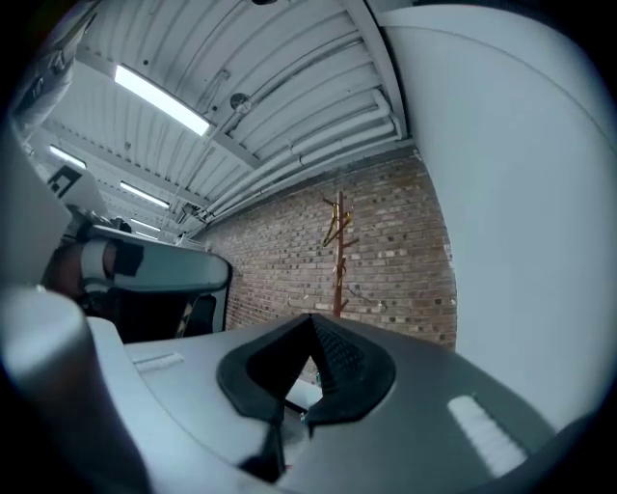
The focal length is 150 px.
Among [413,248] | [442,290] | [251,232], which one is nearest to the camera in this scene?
[442,290]

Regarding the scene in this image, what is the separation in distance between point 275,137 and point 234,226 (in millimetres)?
1639

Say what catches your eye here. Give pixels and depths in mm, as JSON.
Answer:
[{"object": "rack", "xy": [339, 260], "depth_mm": 598}]

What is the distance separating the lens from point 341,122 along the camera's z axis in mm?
1240

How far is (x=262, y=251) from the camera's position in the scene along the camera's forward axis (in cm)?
172.8

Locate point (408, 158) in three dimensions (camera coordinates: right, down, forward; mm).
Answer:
(838, -742, 1036)

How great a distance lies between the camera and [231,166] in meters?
1.861

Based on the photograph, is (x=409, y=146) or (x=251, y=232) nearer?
(x=409, y=146)

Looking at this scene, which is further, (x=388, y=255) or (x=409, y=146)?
(x=409, y=146)

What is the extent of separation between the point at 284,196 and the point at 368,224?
117.1 cm

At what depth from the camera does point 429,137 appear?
2.191 ft

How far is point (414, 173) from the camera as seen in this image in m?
0.981

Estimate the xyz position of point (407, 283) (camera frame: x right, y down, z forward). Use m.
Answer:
(0.614, 0.266, 0.830)

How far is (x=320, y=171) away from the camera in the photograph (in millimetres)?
1561

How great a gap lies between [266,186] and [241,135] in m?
0.717

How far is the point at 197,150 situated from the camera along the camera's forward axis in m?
1.487

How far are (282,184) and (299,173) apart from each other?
1.277 ft

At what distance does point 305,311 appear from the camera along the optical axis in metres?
1.182
